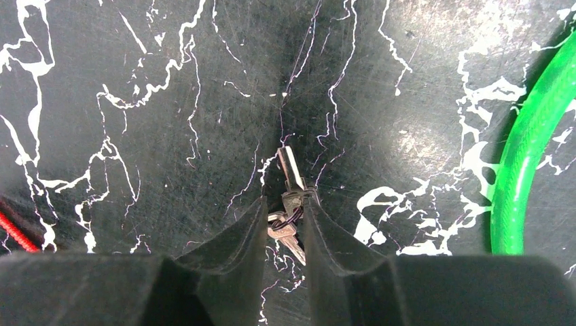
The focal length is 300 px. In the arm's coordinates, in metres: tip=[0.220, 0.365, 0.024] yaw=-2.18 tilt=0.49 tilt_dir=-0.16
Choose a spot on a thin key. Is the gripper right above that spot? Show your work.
Thin key: at (282, 234)
Where the gripper would land: (286, 200)
Gap right in the picture ~ -0.002 m
Gap up in the picture ~ -0.022 m
Picture right, in the arm's axes = (cos(yaw), sin(yaw)) = (cos(-2.18), sin(-2.18)) = (-0.572, -0.820)
Picture up, in the arm's axes = (-sin(yaw), cos(yaw)) = (0.820, -0.572)
Move = gap right * picture right + gap up * picture up = -0.002 * (-0.572, -0.820) + (-0.022) * (0.820, -0.572) = (-0.017, 0.014) m
Goal = tip + move = (0.220, 0.365) + (-0.017, 0.014) = (0.203, 0.379) m
Length of the move = sqrt((-0.017)**2 + 0.014**2) = 0.022 m
Lined up (within 0.02 m)? 0.022 >= 0.02, so no
